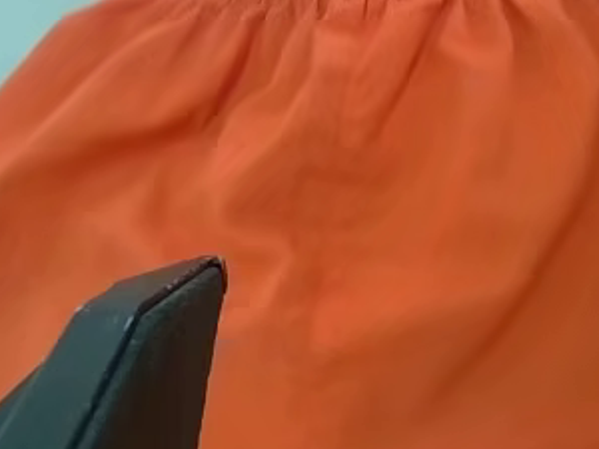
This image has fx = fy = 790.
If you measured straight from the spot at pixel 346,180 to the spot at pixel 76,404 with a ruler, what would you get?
18.6 cm
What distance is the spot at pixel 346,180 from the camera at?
25.0 cm
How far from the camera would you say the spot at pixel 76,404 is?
6.9 cm
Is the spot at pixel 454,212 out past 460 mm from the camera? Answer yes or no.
No
